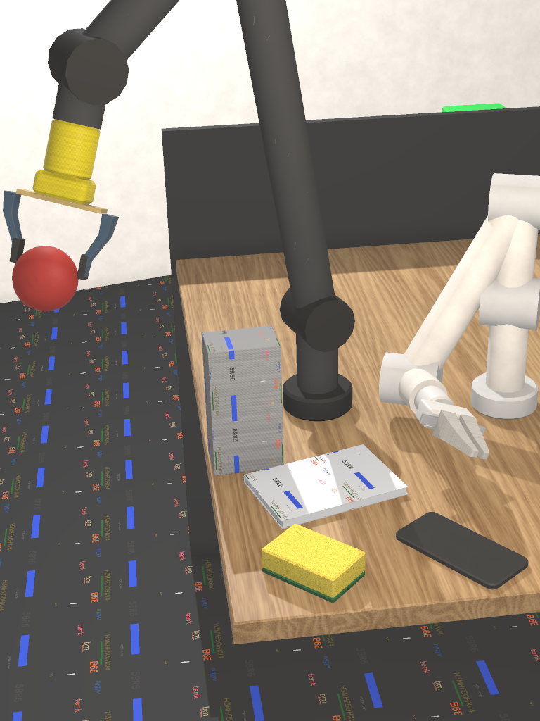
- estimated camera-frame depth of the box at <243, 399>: 4.8 feet
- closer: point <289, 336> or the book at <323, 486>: the book at <323, 486>
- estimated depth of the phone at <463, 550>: 4.4 feet
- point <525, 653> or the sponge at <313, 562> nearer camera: the sponge at <313, 562>
